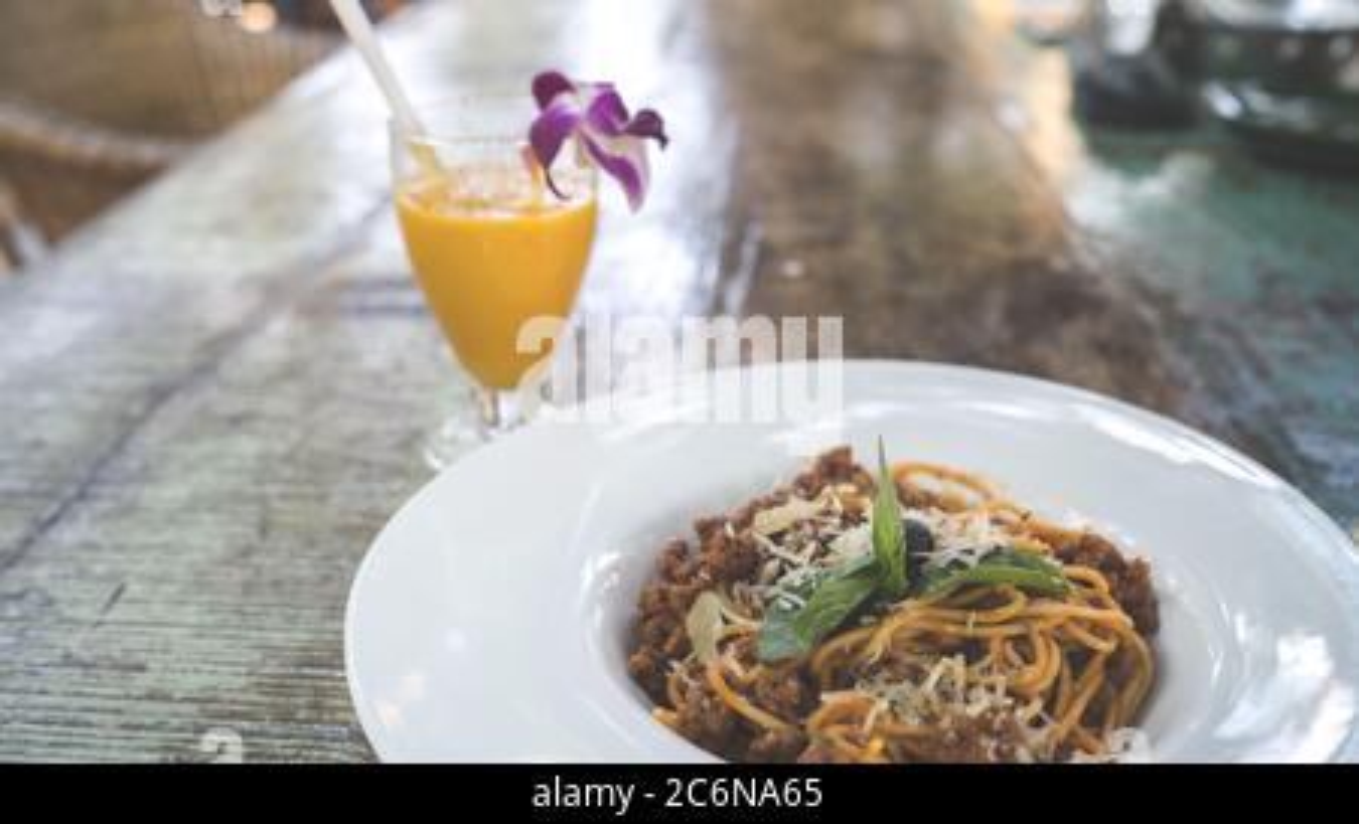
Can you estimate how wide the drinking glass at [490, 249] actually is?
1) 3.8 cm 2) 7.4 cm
2
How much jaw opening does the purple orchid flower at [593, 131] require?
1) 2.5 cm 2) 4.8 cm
2
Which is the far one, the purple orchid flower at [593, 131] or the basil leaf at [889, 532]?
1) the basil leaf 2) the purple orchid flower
2
